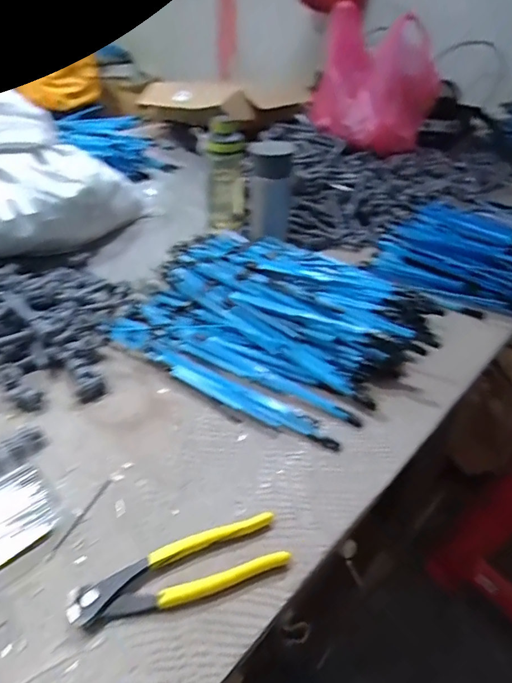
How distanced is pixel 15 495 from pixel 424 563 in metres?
1.066

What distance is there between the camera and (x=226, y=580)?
0.356 m

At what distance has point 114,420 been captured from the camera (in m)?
0.485

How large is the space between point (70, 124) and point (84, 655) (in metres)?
1.045

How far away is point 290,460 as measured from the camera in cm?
45.6

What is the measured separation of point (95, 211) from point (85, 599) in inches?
22.83

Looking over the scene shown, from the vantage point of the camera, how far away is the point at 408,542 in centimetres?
117.9

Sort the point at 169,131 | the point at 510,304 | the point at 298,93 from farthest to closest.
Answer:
the point at 298,93, the point at 169,131, the point at 510,304

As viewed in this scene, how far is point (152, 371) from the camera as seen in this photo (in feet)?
1.802

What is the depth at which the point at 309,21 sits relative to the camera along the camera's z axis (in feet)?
4.880

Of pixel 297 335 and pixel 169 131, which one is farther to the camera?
pixel 169 131

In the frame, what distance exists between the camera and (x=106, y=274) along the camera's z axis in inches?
33.30

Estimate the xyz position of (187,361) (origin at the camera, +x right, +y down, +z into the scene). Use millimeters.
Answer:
(-83, 24, 541)

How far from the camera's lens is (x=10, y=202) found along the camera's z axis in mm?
628

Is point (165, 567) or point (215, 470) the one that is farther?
point (215, 470)

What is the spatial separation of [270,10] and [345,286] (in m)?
1.491

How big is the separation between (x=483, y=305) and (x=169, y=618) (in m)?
0.568

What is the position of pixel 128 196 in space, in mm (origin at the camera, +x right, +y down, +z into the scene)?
(-239, -273, 842)

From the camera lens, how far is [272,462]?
0.454m

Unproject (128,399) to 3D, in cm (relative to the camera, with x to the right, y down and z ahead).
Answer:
(-14.6, 6.6, 51.1)

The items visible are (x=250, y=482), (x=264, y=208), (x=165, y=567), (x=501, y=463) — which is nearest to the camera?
(x=165, y=567)

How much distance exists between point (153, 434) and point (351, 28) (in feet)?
2.920

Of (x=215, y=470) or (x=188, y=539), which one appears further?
(x=215, y=470)
